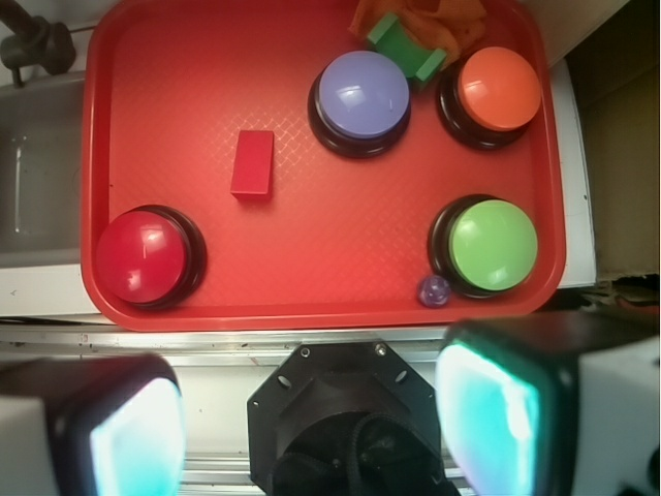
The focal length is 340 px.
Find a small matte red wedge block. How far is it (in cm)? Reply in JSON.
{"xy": [253, 163], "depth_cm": 27.3}
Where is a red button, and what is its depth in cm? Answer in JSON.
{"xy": [145, 256], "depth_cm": 25.6}
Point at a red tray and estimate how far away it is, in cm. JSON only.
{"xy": [187, 93], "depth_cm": 29.2}
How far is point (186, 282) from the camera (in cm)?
27.0
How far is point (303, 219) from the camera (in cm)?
28.9
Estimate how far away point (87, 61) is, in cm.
28.0
